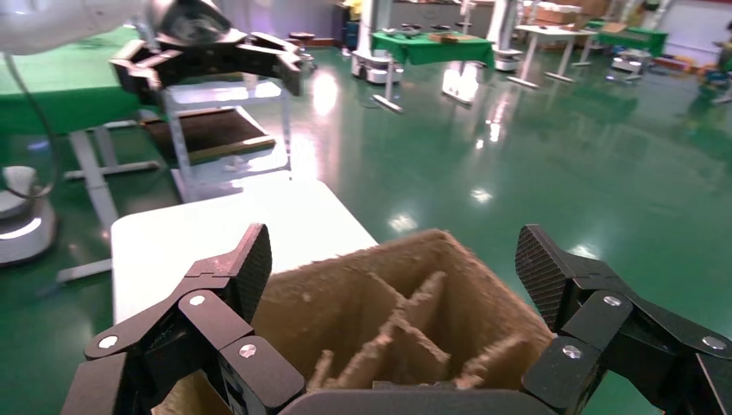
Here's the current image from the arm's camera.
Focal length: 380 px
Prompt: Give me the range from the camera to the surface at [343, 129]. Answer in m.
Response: 3.511 meters

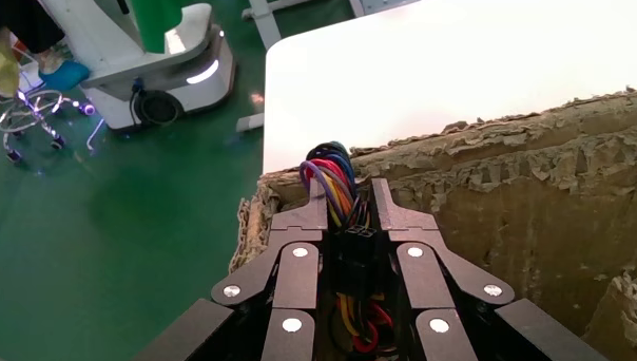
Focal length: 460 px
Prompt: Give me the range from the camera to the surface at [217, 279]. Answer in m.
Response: 1.383 meters

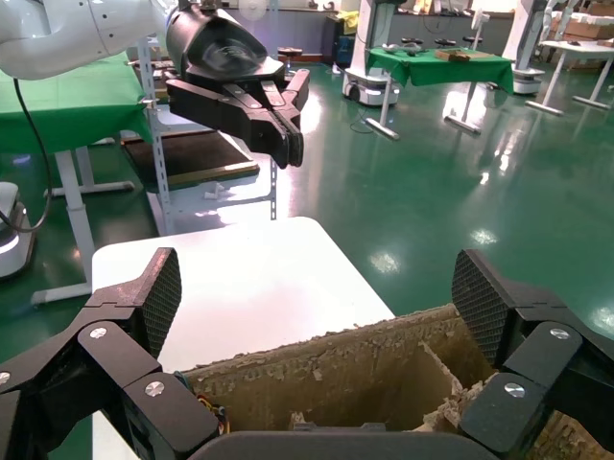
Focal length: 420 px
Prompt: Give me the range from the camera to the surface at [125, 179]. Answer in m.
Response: 2.691 meters

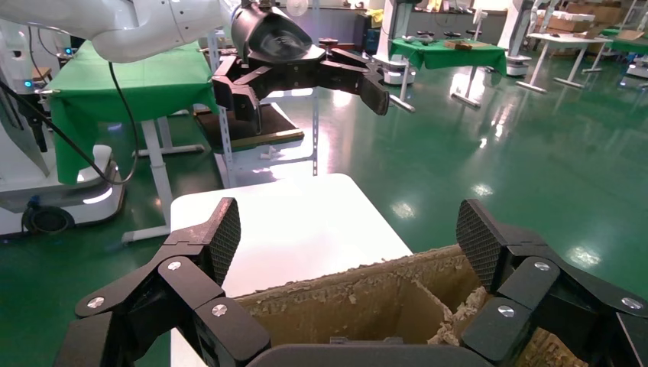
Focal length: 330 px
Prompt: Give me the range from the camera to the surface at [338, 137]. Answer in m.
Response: 3.230 meters

